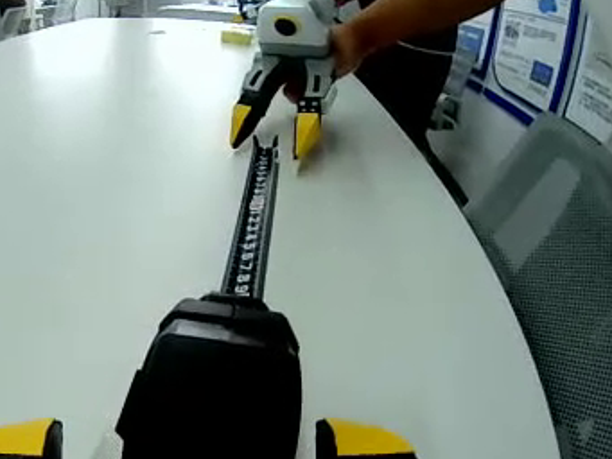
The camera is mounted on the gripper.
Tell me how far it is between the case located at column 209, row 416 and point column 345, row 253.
Somewhere around 8.1 inches.

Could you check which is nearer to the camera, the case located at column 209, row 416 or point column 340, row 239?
It looks like the case located at column 209, row 416 is nearer.

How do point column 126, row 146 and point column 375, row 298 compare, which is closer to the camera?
It's point column 375, row 298.

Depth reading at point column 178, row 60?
Roughly 28.5 inches from the viewpoint.

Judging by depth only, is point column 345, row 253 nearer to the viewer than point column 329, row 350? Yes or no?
no

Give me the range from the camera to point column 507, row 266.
The camera is 13.4 inches from point column 507, row 266.

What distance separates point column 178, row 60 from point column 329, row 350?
~28.8 inches

